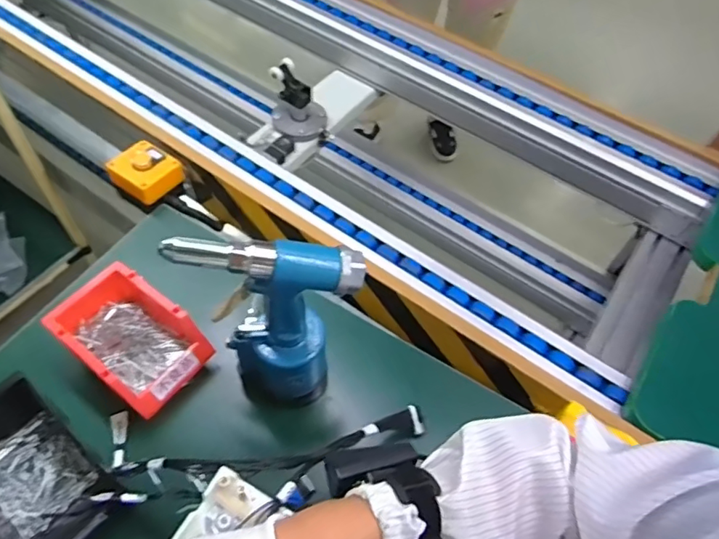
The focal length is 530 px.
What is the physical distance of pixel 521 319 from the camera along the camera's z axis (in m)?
0.71

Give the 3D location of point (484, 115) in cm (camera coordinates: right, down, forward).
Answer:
(24.1, -29.5, 102.8)

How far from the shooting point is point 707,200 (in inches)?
35.19

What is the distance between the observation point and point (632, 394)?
2.155 feet

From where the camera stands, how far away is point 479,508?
1.210 feet

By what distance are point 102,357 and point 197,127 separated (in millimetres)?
444

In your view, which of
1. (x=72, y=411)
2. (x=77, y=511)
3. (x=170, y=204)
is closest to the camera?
(x=77, y=511)

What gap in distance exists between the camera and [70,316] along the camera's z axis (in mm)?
626

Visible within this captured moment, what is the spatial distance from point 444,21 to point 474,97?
0.99m

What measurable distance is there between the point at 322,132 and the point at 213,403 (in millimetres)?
594

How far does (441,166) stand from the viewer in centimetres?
231.2

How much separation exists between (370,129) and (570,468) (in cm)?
202.0

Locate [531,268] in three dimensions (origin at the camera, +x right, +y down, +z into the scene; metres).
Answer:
(0.410, -0.003, 1.271)

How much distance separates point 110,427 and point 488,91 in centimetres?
85.4

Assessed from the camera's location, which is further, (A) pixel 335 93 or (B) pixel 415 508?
(A) pixel 335 93

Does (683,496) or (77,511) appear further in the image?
(77,511)

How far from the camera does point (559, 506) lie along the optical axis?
380mm

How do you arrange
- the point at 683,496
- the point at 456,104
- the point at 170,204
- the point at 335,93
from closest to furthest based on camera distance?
the point at 683,496 < the point at 170,204 < the point at 456,104 < the point at 335,93

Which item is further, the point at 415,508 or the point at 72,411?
the point at 72,411

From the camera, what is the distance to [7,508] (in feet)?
1.82

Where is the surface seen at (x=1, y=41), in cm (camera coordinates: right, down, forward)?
(-66.2, -42.2, 98.7)

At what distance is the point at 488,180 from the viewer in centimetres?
218.0

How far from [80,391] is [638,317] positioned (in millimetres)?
849
